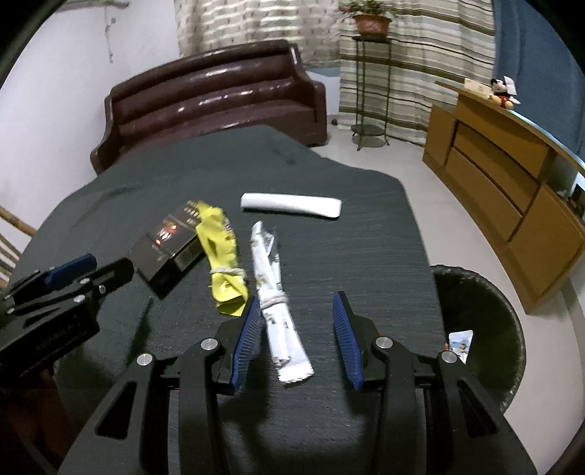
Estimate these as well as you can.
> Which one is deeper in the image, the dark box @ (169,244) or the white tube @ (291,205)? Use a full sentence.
Between the white tube @ (291,205) and the dark box @ (169,244), the one lying at greater depth is the white tube.
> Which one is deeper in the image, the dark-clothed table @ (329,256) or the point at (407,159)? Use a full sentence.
Between the point at (407,159) and the dark-clothed table @ (329,256), the one lying at greater depth is the point at (407,159).
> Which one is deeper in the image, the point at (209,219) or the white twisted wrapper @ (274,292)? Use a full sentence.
Between the white twisted wrapper @ (274,292) and the point at (209,219), the one lying at greater depth is the point at (209,219).
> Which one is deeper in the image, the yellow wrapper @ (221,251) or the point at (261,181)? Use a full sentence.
Between the point at (261,181) and the yellow wrapper @ (221,251), the one lying at greater depth is the point at (261,181).
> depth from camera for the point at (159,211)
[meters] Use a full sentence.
The point at (159,211) has a depth from the camera of 0.231 m.
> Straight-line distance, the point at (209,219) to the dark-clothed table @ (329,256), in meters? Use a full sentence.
The actual distance between the point at (209,219) and the dark-clothed table @ (329,256) is close to 0.095 m.
